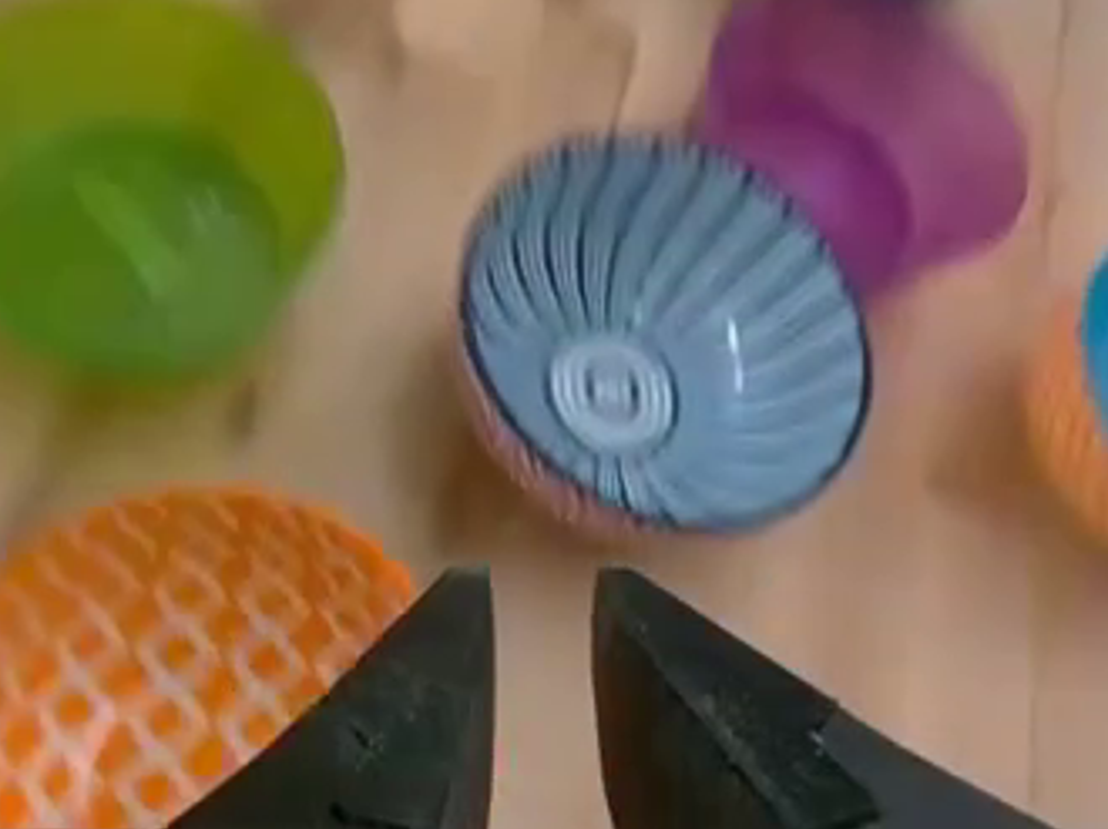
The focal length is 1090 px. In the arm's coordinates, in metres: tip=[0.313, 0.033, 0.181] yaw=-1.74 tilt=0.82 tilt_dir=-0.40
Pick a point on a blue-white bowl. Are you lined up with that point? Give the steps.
Blue-white bowl: pixel (663, 360)
Spot straight below the gripper: (310, 813)
Gap right in the image ≈ 0.101 m
Gap up in the image ≈ 0.136 m
Image right, in the arm's axes = (cos(yaw), sin(yaw)) = (cos(-1.74), sin(-1.74)) = (-0.168, -0.986)
Image up, in the arm's axes = (-sin(yaw), cos(yaw)) = (0.986, -0.168)
Move = gap right × image right + gap up × image up = 0.101 × (-0.168, -0.986) + 0.136 × (0.986, -0.168) = (0.117, -0.122) m
New position = tip + move = (0.313, 0.033) + (0.117, -0.122) = (0.430, -0.089) m
Length of the move = √(0.117² + (-0.122)²) = 0.169 m
Lined up (within 0.02 m)? 0.169 ≥ 0.02, so no
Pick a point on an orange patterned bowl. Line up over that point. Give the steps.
Orange patterned bowl: pixel (172, 625)
Spot straight below the gripper: (310, 813)
Gap right in the image ≈ -0.040 m
Gap up in the image ≈ 0.037 m
Image right, in the arm's axes = (cos(yaw), sin(yaw)) = (cos(-1.74), sin(-1.74)) = (-0.168, -0.986)
Image up, in the arm's axes = (-sin(yaw), cos(yaw)) = (0.986, -0.168)
Move = gap right × image right + gap up × image up = -0.040 × (-0.168, -0.986) + 0.037 × (0.986, -0.168) = (0.043, 0.033) m
New position = tip + move = (0.313, 0.033) + (0.043, 0.033) = (0.356, 0.066) m
Length of the move = √(0.043² + 0.033²) = 0.054 m
Already lined up (within 0.02 m)? 0.054 ≥ 0.02, so no
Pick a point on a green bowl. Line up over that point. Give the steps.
Green bowl: pixel (112, 145)
Spot straight below the gripper: (310, 813)
Gap right in the image ≈ -0.075 m
Gap up in the image ≈ 0.196 m
Image right, in the arm's axes = (cos(yaw), sin(yaw)) = (cos(-1.74), sin(-1.74)) = (-0.168, -0.986)
Image up, in the arm's axes = (-sin(yaw), cos(yaw)) = (0.986, -0.168)
Move = gap right × image right + gap up × image up = -0.075 × (-0.168, -0.986) + 0.196 × (0.986, -0.168) = (0.206, 0.041) m
New position = tip + move = (0.313, 0.033) + (0.206, 0.041) = (0.519, 0.074) m
Length of the move = √(0.206² + 0.041²) = 0.210 m
Already lined up (within 0.02 m)? 0.210 ≥ 0.02, so no
